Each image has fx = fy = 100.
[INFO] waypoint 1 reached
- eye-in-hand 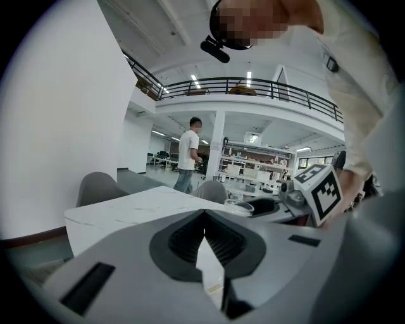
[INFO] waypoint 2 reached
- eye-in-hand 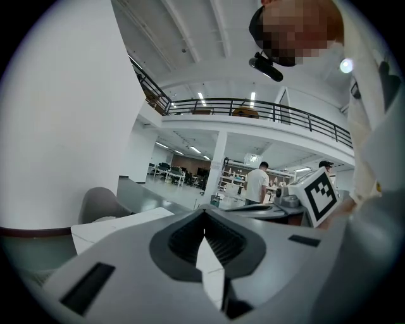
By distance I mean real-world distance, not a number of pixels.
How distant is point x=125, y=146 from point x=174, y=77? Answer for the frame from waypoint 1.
476 cm

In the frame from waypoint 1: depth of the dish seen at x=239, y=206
15 cm

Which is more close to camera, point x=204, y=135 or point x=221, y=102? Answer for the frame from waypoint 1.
Point x=221, y=102

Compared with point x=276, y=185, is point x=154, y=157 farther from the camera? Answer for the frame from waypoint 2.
Yes

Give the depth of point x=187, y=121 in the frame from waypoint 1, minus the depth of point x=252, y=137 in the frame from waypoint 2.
168 cm

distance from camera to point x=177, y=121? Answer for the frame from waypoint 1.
427 cm

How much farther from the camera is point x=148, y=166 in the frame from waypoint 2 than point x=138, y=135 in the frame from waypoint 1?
75 cm

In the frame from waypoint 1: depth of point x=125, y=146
340 cm

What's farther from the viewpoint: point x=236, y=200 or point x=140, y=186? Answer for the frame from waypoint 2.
Point x=140, y=186

